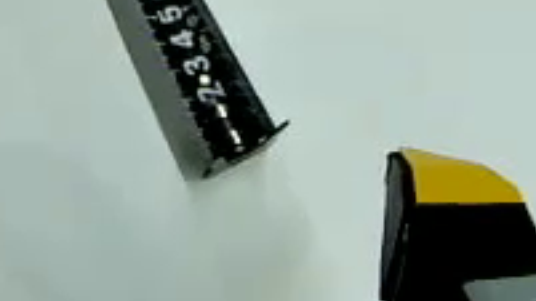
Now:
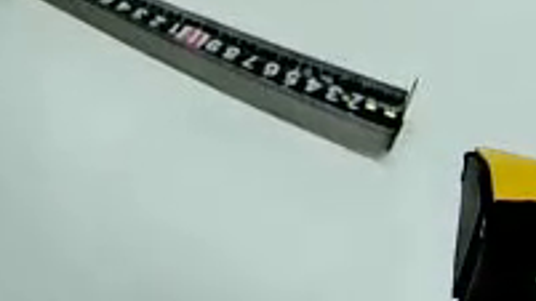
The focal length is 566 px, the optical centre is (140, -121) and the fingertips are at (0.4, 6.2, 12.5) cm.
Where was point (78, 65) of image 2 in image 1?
out of view
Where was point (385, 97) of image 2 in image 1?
[245, 116]
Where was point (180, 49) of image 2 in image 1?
out of view
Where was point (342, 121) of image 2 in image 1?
[178, 107]
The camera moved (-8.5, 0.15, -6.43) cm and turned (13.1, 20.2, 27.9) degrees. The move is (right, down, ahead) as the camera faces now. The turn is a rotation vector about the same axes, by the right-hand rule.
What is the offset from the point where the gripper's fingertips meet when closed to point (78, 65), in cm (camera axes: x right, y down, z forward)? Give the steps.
Match in image 1: out of view, so can't triangulate
Depth by eye ≈ 25.6 cm
Right of the camera ≈ -2.9 cm
Down from the camera ≈ 8.8 cm
Offset = (right, down, depth) − fingertips = (-2.9, 8.8, 25.6) − (0.4, 6.2, 12.5) = (-3.3, 2.6, 13.1) cm
Between the fingers? no
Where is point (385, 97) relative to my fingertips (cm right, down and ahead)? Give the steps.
Match in image 1: (245, 116)
Lens distortion: too large to triangulate
Depth by eye ≈ 20.6 cm
Right of the camera ≈ 10.1 cm
Down from the camera ≈ 9.1 cm
Offset = (right, down, depth) − fingertips = (10.1, 9.1, 20.6) − (0.4, 6.2, 12.5) = (9.7, 2.9, 8.1) cm
Between the fingers? no
